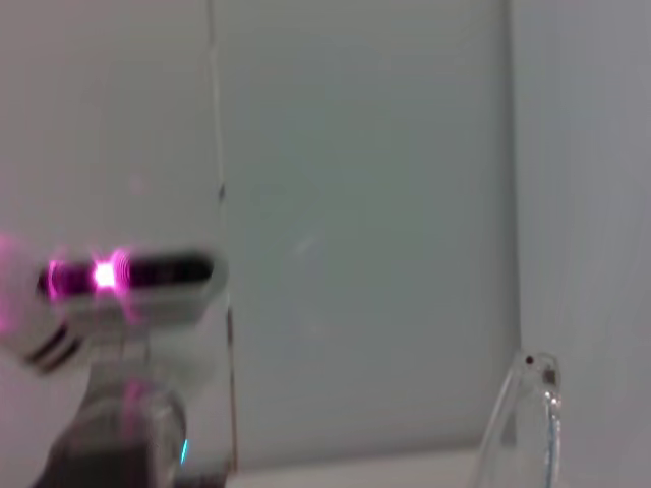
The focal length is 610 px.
Relative to the camera, the surface at <130, 72> sits at a depth of 27 in.
The surface at <291, 284> sits 29 in from the camera.
The distance between the camera and the surface at <139, 170> comes out to 27 in.
The camera depth at the surface at <438, 419> is 31 in.
The actual distance between the surface at <130, 72> and the surface at <531, 222> is close to 20 in.
Seen from the camera, the surface at <334, 470> lies at a depth of 30 in.
The camera depth at the surface at <519, 198> is 30 in.
